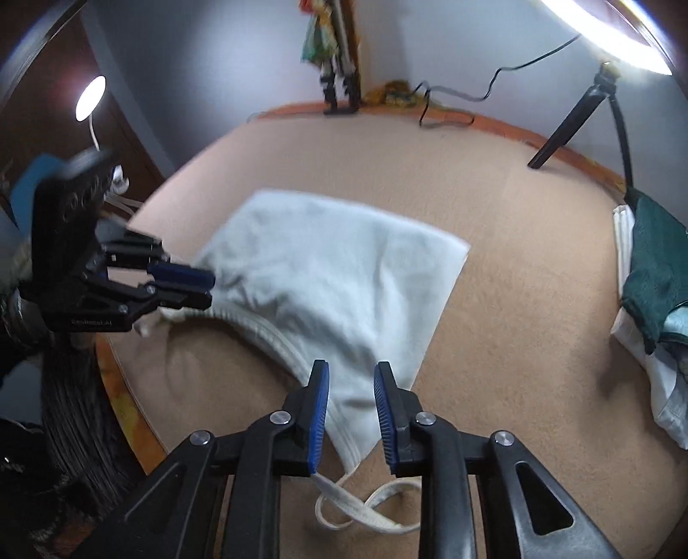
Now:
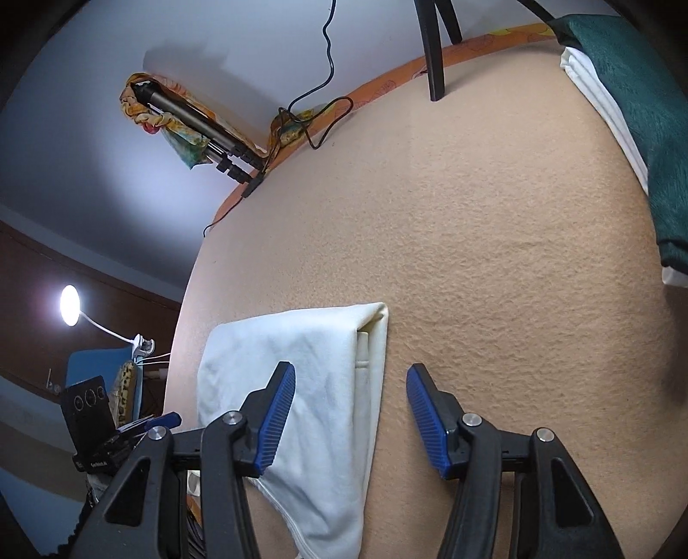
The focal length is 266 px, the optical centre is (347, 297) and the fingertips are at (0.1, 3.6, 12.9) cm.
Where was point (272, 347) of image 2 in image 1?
[377, 228]
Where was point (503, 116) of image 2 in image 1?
[566, 208]
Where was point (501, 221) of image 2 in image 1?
[543, 254]
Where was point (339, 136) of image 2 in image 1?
[449, 135]
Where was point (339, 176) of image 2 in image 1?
[442, 160]
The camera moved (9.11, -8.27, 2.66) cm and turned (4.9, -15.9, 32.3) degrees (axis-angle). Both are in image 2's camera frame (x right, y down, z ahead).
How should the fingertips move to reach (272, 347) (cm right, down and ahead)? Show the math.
Match in image 1: (377, 228)
Lens distortion: small
Corrected for the turn = (377, 228) rotated by (-4.9, 15.9, -32.3) degrees = (413, 222)
Shift in x = 413 − 272 = 141 px
Pixels from centre = 413 − 347 = 66 px
Depth = (focal length × move right − pixels from centre × move ahead) ÷ shift = (266 × 9.11 − 66 × 2.66) ÷ 141 = (2423.26 − 175.56) ÷ 141 = 2247.7 ÷ 141 = 15.9 cm
Right of the camera ≈ -4.6 cm
Down from the camera ≈ 3.1 cm
From the fingertips = (right, down, depth) − fingertips = (-4.6, 3.1, 15.9) − (0.1, 3.6, 12.9) = (-4.7, -0.5, 3.0) cm
Would closing now pinch that exact spot? no
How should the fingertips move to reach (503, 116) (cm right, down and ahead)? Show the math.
Match in image 1: (566, 208)
Lens distortion: too large to triangulate
Depth ≈ 12.1 cm
Right of the camera ≈ 10.3 cm
Down from the camera ≈ -11.9 cm
From the fingertips = (right, down, depth) − fingertips = (10.3, -11.9, 12.1) − (0.1, 3.6, 12.9) = (10.2, -15.5, -0.8) cm
Would closing now pinch that exact spot? no
